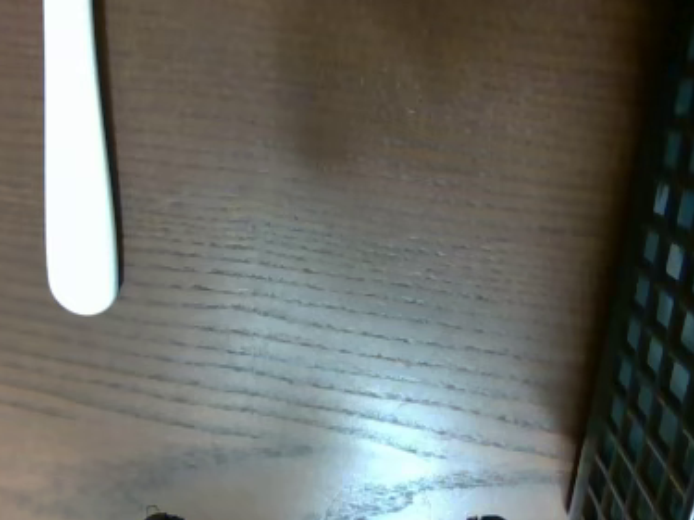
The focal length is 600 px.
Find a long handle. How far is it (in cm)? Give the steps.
Position in the image: (80, 210)
Opposite edges: (45, 158), (106, 156)
Size in pixels = sqrt((106 - 45)**2 + (158 - 156)**2) = 61 px
Physical size ~ 1.8 cm
Distance from the camera = focal length * physical size / size in pixels = 600 * 1.8 / 61 = 17.7 cm
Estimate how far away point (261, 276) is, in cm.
19.2
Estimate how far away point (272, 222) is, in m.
0.18
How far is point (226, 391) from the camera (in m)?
0.21
